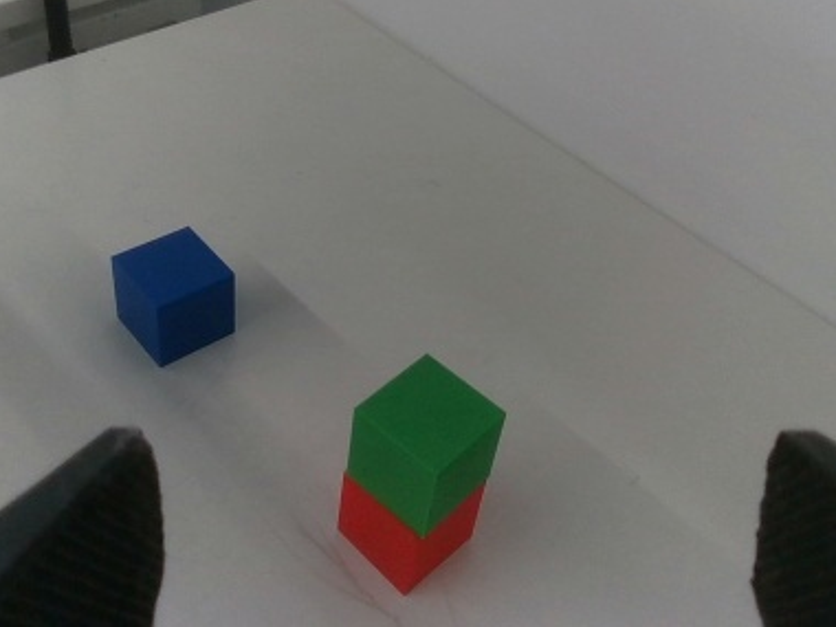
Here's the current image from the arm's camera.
**If the robot picked up the blue cube @ (177, 300) and carried it over to the green cube @ (425, 432), would it move up or down in the image?**
Down.

**Versus the blue cube @ (177, 300), is the green cube @ (425, 432) further right or further left in the image?**
Right.

**If the fingers spread to 0.04 m, is the blue cube @ (177, 300) narrow enough for them? True or false?**
False.

